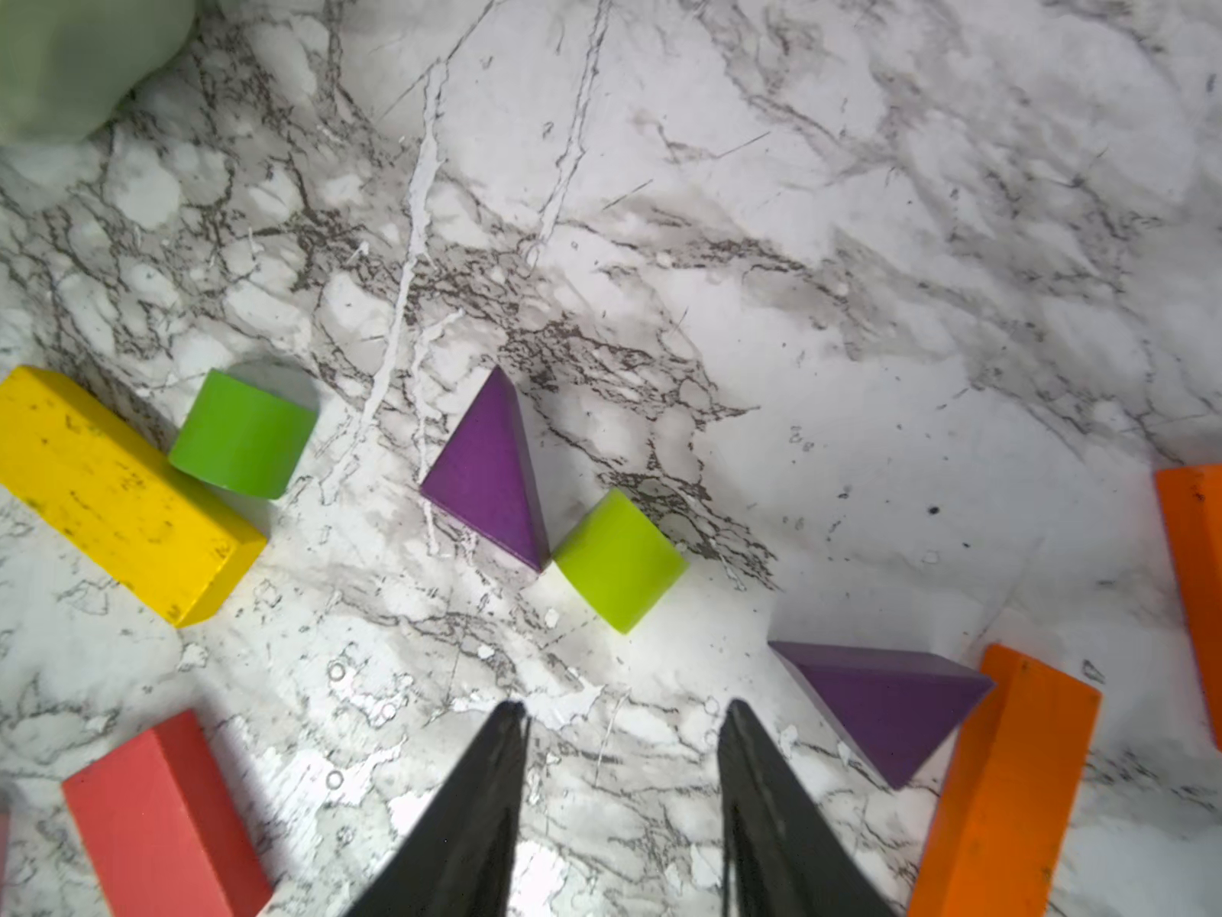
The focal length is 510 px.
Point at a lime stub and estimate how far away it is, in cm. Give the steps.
Position in the image: (619, 559)
Edges: (580, 523), (657, 601)
Size in the image = sqrt((657 - 580)^2 + (601 - 523)^2) = 110 px
Actual size ≈ 3.3 cm
Depth = focal length * actual size / size in the image = 510 * 3.3 / 110 = 15.3 cm
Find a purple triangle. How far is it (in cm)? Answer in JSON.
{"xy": [886, 707], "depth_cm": 14.3}
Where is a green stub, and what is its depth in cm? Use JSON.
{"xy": [242, 445], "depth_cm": 15.9}
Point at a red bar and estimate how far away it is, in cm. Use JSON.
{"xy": [164, 817], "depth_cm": 14.6}
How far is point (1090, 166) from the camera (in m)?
0.20
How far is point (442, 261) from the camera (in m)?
0.18
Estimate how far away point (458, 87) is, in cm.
19.3
